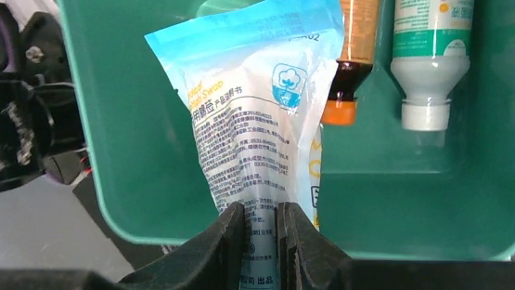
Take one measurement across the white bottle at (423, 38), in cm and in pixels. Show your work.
Actual span: about 4.1 cm
Endpoints: (394, 36), (468, 41)
Span in pixels = sqrt((468 - 394)^2 + (41 - 36)^2) = 74 px
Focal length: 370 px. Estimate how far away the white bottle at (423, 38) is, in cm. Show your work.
Depth = focal length * actual span / span in pixels = 370 * 4.1 / 74 = 20.5 cm
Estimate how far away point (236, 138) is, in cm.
14.7
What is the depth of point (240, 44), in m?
0.155
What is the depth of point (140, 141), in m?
0.234
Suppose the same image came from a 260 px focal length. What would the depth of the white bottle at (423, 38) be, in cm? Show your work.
Depth = focal length * actual span / span in pixels = 260 * 4.1 / 74 = 14.4 cm
